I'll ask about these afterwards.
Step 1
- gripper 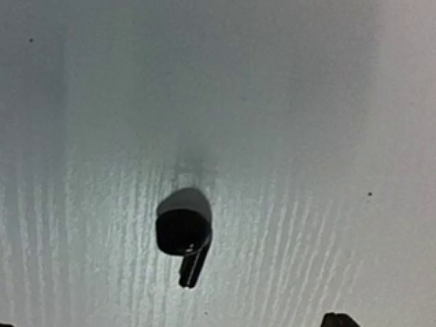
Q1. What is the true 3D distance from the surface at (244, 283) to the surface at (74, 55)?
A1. 97 mm

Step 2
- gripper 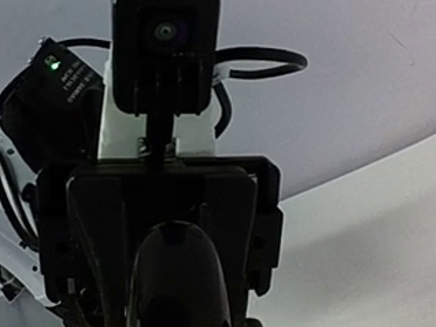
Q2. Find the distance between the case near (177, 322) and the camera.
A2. 88 mm

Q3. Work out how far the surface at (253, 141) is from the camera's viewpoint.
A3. 624 mm

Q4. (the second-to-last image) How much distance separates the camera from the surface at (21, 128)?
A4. 139 mm

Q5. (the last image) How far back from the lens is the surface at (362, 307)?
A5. 488 mm

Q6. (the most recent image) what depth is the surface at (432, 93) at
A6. 596 mm

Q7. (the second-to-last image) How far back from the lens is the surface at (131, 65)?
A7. 136 mm

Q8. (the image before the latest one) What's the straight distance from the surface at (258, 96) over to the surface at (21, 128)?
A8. 75 mm

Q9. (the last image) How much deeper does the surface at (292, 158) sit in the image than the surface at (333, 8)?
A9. 127 mm

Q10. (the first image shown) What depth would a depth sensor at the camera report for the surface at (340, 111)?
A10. 147 mm

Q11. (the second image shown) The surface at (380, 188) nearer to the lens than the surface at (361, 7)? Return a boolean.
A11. false

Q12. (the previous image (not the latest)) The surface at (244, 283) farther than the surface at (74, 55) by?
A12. 34 mm

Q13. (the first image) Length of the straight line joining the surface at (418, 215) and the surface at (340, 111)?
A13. 53 mm

